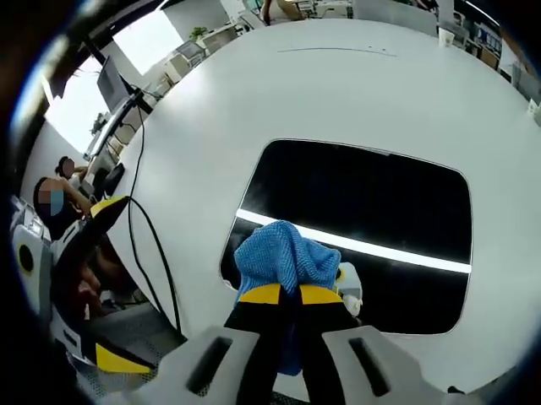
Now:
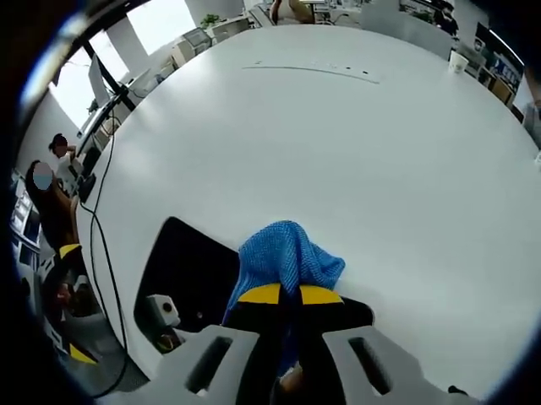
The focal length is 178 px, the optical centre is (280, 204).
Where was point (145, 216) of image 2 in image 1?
[228, 157]
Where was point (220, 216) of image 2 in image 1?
[330, 132]
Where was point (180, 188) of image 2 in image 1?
[271, 124]
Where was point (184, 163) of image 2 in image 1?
[265, 109]
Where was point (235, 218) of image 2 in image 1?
[345, 131]
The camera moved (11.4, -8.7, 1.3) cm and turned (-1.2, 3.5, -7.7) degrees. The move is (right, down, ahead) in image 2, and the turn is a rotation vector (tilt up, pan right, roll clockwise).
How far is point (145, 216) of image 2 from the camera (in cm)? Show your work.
Same point in image 1: (228, 157)
Lens distortion: too large to triangulate
Estimated depth ≈ 18.9 cm
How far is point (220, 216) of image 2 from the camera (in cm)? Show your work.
Same point in image 1: (330, 132)
Lens distortion: too large to triangulate
Estimated depth ≈ 16.7 cm
